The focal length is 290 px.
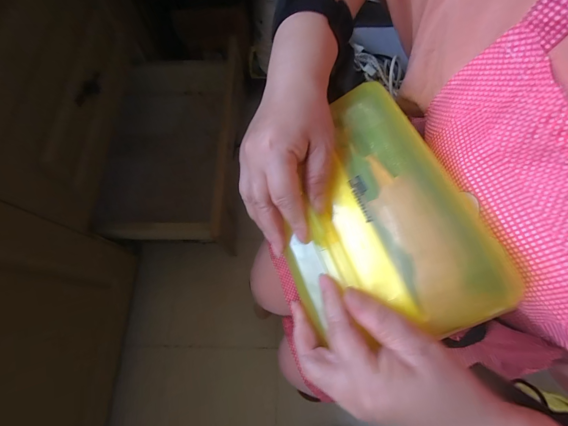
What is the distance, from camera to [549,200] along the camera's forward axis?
172 mm

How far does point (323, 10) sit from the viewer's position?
0.787 feet

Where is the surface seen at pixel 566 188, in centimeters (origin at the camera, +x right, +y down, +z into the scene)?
(16.4, -1.4, 16.6)

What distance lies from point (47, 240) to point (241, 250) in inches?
17.73

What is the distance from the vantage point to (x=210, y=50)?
0.88 metres

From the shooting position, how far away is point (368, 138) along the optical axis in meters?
0.26

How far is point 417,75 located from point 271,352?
29.10 inches

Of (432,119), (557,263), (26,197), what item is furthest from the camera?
(26,197)

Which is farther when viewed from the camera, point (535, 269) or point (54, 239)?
point (54, 239)

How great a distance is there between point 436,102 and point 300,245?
0.17 m

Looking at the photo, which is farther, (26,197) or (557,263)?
(26,197)

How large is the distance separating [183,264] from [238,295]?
0.19m

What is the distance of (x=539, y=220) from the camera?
175 millimetres

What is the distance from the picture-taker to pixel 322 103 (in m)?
0.22

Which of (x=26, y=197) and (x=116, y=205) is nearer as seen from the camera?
(x=26, y=197)

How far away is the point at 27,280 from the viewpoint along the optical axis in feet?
1.50

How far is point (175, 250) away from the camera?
2.774ft

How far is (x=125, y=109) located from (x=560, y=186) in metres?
0.97

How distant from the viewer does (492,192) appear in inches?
7.74

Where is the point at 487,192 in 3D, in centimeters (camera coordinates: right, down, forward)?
(14.1, -1.4, 19.9)

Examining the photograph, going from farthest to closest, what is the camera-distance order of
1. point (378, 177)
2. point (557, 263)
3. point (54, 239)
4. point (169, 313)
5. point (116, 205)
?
point (169, 313)
point (116, 205)
point (54, 239)
point (378, 177)
point (557, 263)

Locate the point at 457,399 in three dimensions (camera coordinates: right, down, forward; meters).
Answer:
(0.100, 0.107, 0.164)

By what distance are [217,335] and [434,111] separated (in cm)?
75.8
